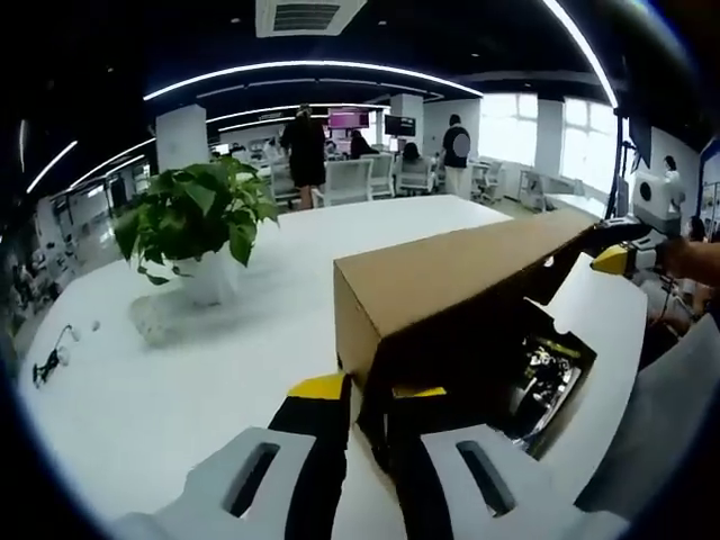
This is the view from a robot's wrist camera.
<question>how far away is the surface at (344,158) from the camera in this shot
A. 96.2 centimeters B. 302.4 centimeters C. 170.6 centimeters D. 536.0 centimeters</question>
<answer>B. 302.4 centimeters</answer>
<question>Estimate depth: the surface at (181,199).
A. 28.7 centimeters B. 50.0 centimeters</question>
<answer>A. 28.7 centimeters</answer>
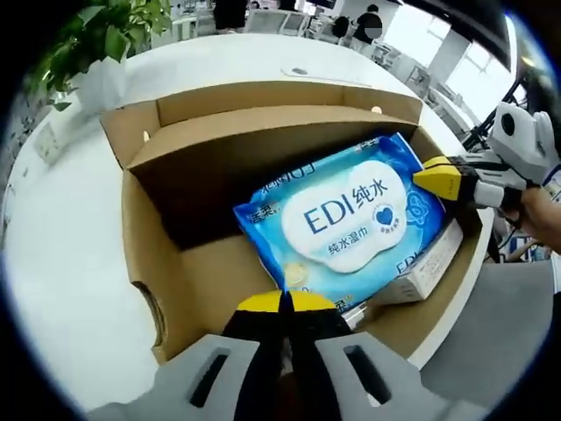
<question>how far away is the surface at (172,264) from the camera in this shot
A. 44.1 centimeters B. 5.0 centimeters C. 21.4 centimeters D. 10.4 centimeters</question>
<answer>D. 10.4 centimeters</answer>
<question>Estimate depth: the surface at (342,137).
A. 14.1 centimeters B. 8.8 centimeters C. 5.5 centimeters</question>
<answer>A. 14.1 centimeters</answer>
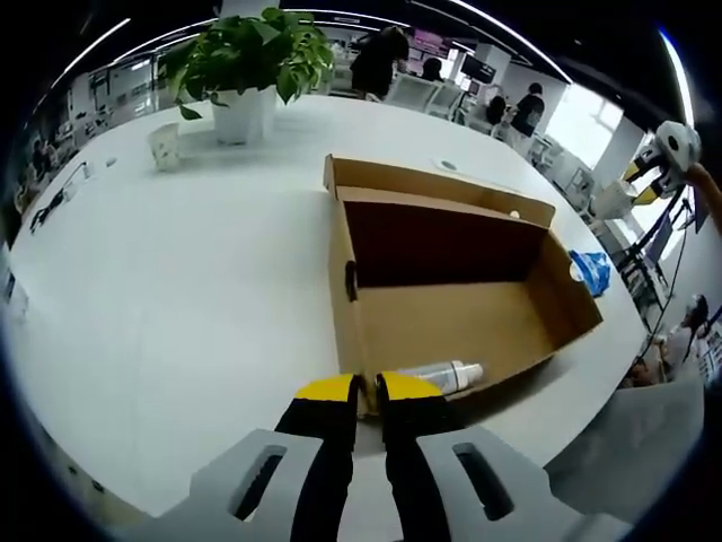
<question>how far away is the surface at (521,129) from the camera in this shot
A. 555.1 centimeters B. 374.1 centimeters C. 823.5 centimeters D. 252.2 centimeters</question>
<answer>D. 252.2 centimeters</answer>
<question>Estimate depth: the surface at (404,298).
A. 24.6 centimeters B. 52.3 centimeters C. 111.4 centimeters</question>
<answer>A. 24.6 centimeters</answer>
